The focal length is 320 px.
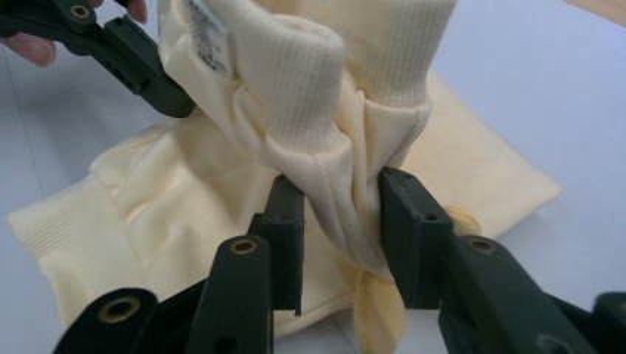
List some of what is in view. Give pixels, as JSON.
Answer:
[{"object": "small label", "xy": [205, 37]}]

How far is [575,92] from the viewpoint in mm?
207

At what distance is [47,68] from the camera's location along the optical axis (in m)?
0.238

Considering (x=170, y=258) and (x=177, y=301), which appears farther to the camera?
(x=170, y=258)

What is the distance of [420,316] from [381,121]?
9.4 cm

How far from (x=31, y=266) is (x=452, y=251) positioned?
0.190 m

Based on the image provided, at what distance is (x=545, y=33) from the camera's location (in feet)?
0.791

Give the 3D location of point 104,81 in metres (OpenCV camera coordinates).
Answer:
(-0.150, -0.069, 0.229)

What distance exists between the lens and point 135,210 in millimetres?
140

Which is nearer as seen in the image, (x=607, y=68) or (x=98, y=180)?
(x=98, y=180)

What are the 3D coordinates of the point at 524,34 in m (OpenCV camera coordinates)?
(0.163, -0.109, 0.242)

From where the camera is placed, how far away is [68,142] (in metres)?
0.199

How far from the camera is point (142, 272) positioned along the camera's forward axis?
12.6cm

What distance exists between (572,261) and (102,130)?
0.888ft

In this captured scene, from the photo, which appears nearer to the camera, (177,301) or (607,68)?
(177,301)

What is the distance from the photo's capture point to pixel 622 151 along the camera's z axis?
18.1 cm

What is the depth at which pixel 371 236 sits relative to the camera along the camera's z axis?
0.096 meters

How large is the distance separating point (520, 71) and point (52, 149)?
0.312 m
